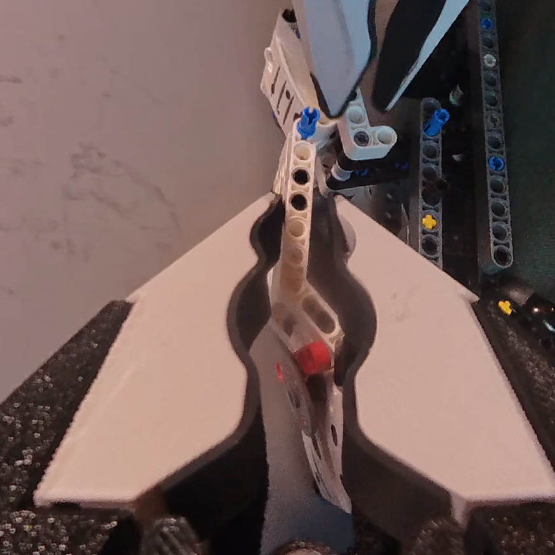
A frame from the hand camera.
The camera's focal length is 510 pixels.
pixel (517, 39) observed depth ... 0.176 m
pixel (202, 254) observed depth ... 0.113 m
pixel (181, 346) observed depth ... 0.088 m
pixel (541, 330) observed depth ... 0.149 m
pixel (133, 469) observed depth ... 0.070 m
